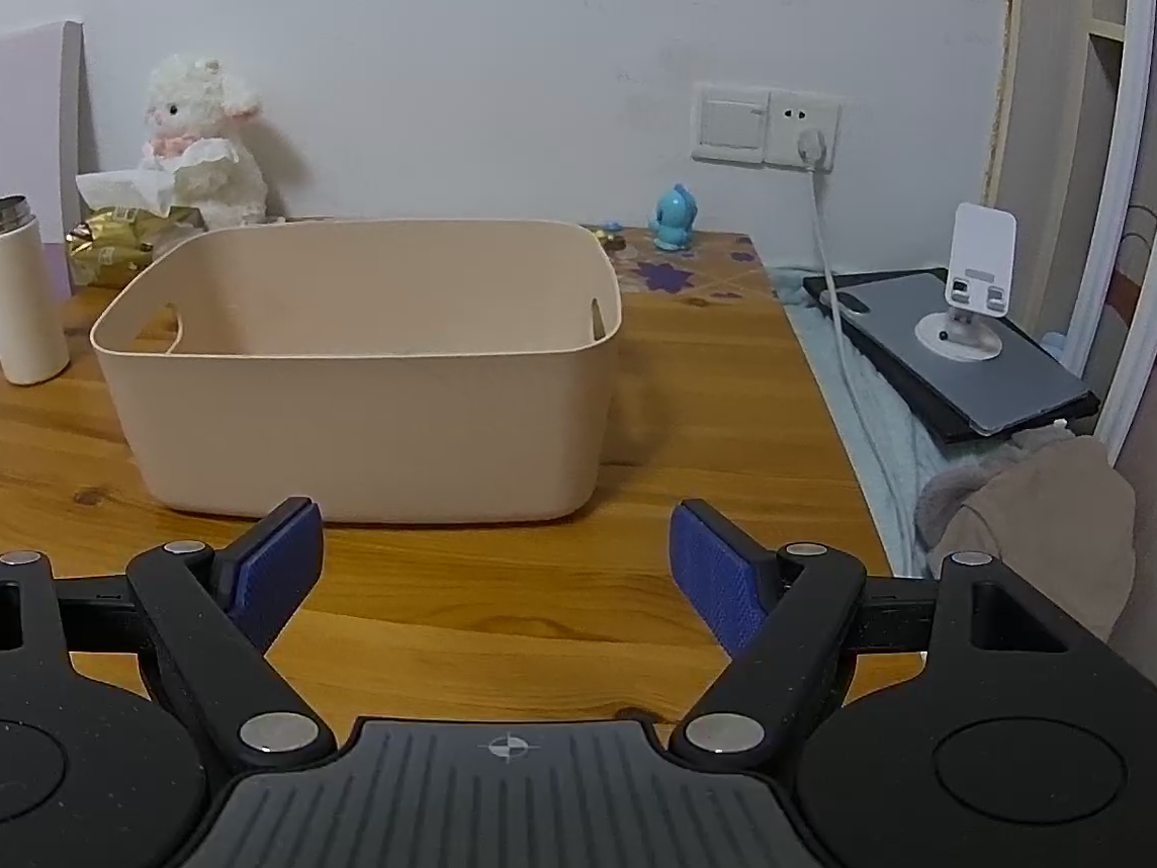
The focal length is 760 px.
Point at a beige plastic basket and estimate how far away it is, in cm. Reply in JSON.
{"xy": [379, 369], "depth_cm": 35.3}
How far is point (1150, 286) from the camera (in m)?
0.506
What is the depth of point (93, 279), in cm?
74.1
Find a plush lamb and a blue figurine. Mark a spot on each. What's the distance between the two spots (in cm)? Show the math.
Plush lamb: at (199, 109), depth ≈ 77.2 cm
Blue figurine: at (677, 209), depth ≈ 79.0 cm
Offset across the image ≈ 54.1 cm
Depth offset = 79.0 − 77.2 = 1.8 cm
Total distance = √(offset across the image² + depth offset²) = √(54.1² + 1.8²) = 54.1 cm
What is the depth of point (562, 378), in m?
0.363
